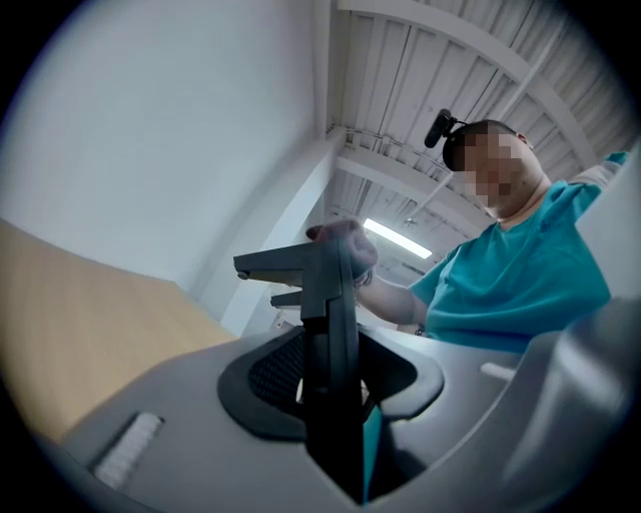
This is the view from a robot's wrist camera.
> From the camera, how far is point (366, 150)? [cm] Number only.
159.1
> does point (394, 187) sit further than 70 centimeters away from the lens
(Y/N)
Y.
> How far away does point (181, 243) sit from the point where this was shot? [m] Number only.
0.657
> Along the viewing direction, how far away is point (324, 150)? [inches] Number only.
52.8
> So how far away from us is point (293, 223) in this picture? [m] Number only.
1.416
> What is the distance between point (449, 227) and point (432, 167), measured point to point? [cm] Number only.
111.9
